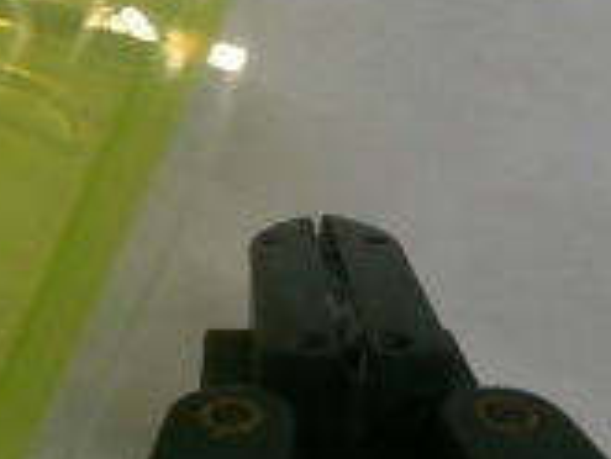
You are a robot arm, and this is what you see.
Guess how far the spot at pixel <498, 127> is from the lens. approximately 15.3 cm
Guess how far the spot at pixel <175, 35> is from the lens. approximately 15.8 cm
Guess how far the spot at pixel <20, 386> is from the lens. approximately 15.1 cm
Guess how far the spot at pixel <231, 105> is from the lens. approximately 15.6 cm
